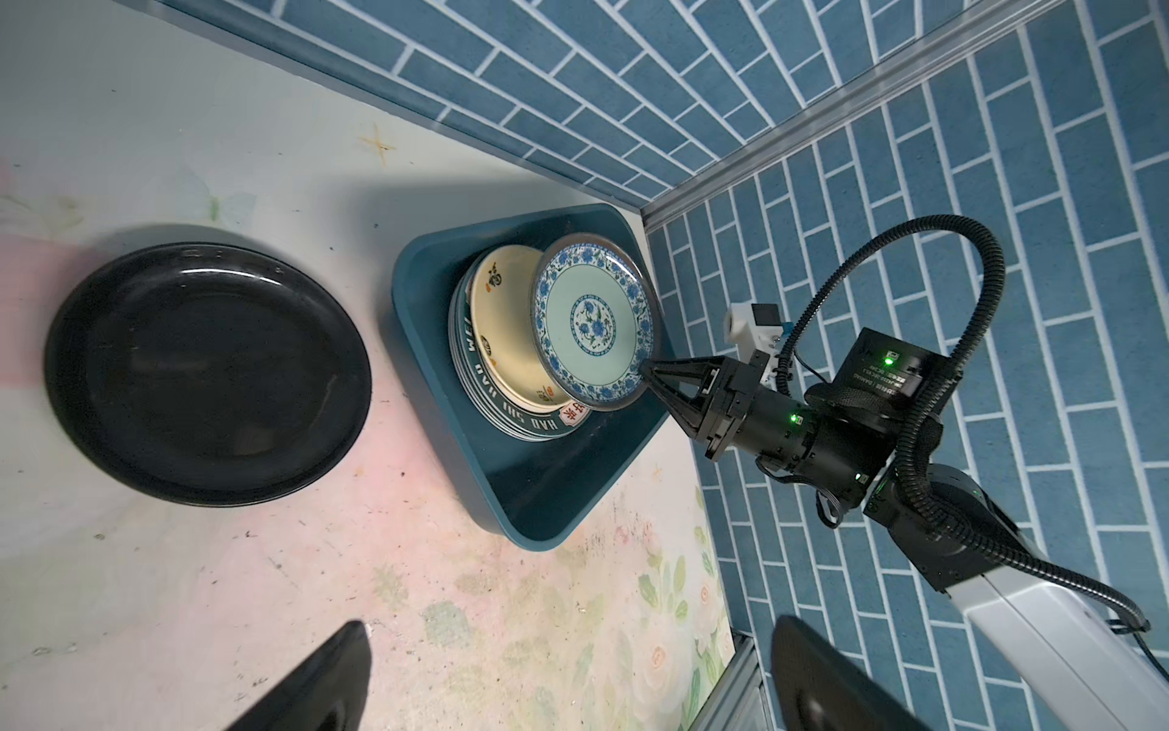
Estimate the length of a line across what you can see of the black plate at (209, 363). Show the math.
Actual span ≈ 14.4 cm
Edges: (208, 243), (208, 505)
Span in pixels = 505 − 243 = 262 px
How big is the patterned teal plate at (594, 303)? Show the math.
Actual span ≈ 15.2 cm
Edges: (596, 235), (596, 409)
Span in pixels = 409 − 235 = 174 px
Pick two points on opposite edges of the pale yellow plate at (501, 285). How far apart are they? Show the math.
Actual span ≈ 14.2 cm
Edges: (499, 248), (531, 409)
Span in pixels = √((531 − 499)² + (409 − 248)²) = 164 px
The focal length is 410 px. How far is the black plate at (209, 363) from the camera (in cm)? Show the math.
Depth = focal length × actual span ÷ span in pixels = 410 × 14.4 ÷ 262 = 22.5 cm
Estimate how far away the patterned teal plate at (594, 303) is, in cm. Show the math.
Depth = focal length × actual span ÷ span in pixels = 410 × 15.2 ÷ 174 = 35.8 cm
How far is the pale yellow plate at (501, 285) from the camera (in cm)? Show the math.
Depth = focal length × actual span ÷ span in pixels = 410 × 14.2 ÷ 164 = 35.5 cm
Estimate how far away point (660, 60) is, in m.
0.426
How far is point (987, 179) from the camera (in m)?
0.482
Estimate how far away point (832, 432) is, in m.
0.321
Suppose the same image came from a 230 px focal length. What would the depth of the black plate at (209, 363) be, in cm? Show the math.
Depth = focal length × actual span ÷ span in pixels = 230 × 14.4 ÷ 262 = 12.6 cm
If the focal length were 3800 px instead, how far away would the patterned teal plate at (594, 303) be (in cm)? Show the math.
Depth = focal length × actual span ÷ span in pixels = 3800 × 15.2 ÷ 174 = 332.0 cm
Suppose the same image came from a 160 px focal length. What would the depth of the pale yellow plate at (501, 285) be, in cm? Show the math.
Depth = focal length × actual span ÷ span in pixels = 160 × 14.2 ÷ 164 = 13.9 cm
